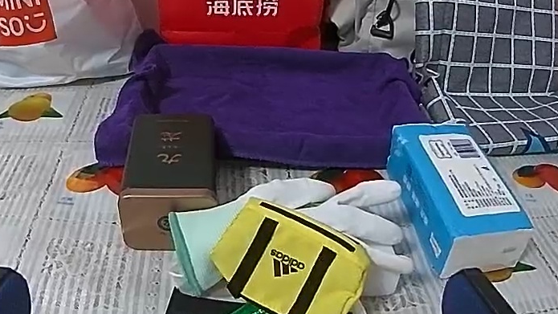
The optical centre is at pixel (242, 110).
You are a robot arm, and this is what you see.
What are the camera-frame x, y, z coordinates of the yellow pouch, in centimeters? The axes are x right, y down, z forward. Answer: (3.8, 10.2, 34.1)
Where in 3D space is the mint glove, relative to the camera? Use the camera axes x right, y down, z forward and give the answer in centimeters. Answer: (-3.3, 9.3, 36.9)
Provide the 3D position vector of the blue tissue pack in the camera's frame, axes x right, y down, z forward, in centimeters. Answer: (19.2, 6.0, 39.4)
